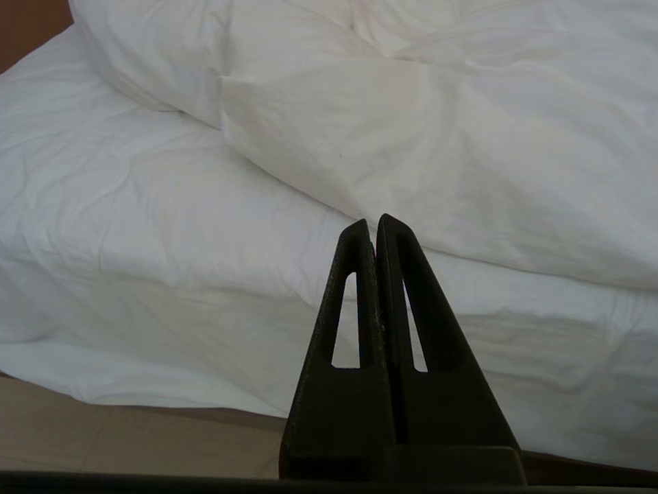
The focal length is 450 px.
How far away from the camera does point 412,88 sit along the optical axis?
1.488ft

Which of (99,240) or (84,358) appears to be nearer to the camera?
(99,240)

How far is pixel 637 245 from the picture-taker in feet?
1.208

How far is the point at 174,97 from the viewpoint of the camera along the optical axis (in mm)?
572

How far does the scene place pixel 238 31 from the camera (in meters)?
0.475

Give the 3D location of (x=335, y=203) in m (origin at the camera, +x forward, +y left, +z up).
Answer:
(0.455, -0.006, 0.044)

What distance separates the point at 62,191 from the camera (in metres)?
0.522

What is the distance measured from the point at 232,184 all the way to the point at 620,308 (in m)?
0.411

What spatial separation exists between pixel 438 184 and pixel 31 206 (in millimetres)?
453

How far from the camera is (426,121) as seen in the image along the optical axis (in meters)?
0.445

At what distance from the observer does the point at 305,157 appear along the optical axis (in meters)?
0.438

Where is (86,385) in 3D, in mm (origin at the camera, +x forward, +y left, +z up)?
(623, 338, -193)

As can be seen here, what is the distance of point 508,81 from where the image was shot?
44.1cm

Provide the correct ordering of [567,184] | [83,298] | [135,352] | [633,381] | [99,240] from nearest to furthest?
[567,184], [633,381], [99,240], [83,298], [135,352]

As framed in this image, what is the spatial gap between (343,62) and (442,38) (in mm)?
149

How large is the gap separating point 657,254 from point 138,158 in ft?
1.803

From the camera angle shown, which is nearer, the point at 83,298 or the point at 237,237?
the point at 237,237

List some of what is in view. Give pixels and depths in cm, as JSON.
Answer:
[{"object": "wide white-sheeted bed", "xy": [67, 226], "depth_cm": 49.9}]
